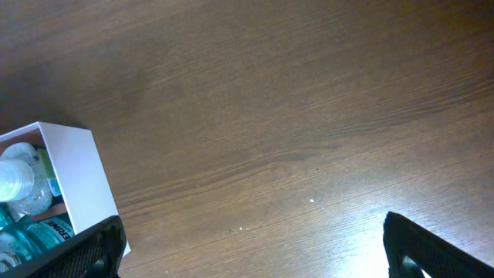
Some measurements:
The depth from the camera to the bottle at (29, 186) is 10 inches.
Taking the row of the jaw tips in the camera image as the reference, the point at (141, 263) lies below it.
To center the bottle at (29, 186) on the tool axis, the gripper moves 9 inches to the left and 3 inches down.
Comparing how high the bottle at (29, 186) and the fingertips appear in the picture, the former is higher.
